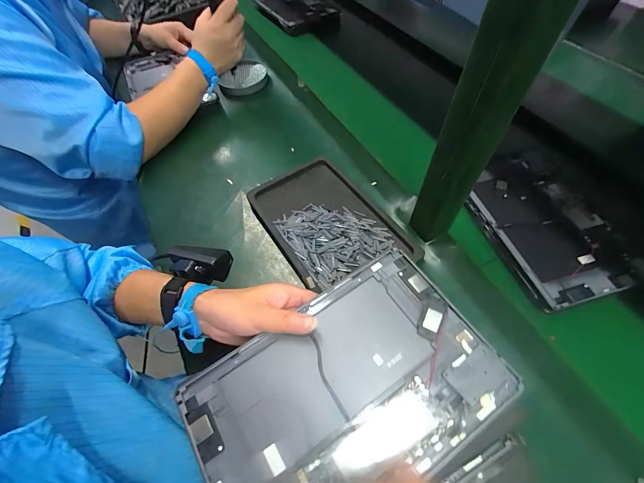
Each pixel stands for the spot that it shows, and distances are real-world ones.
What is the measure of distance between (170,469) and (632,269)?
1.857 ft

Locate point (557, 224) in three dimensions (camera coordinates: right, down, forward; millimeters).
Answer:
(330, -24, 425)

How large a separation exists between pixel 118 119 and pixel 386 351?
0.53 metres

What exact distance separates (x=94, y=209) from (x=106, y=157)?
0.829ft

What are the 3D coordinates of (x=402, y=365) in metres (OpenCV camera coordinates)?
(0.072, 0.111, 0.270)

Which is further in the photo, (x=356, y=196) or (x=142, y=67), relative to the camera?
(x=142, y=67)

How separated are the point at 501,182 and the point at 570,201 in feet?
0.32

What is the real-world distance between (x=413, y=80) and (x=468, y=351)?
71.4cm

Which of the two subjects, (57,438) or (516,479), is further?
(516,479)

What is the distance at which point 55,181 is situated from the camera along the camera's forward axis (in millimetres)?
622

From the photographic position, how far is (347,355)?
0.28 metres

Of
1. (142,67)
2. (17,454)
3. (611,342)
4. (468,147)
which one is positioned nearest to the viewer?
(17,454)

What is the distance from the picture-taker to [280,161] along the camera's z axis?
56.9cm

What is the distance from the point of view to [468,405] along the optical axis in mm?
248

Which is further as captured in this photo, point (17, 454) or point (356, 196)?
point (356, 196)

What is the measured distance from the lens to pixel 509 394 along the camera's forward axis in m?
0.25

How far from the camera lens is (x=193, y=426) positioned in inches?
9.88

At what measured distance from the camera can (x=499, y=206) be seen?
17.70 inches

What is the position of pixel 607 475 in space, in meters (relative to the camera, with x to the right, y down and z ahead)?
(0.272, 0.223, 0.289)

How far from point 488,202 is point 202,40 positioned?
0.57 metres

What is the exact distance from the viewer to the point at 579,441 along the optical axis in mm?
304

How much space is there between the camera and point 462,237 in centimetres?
44.6

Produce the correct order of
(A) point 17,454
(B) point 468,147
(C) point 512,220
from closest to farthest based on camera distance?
(A) point 17,454
(B) point 468,147
(C) point 512,220
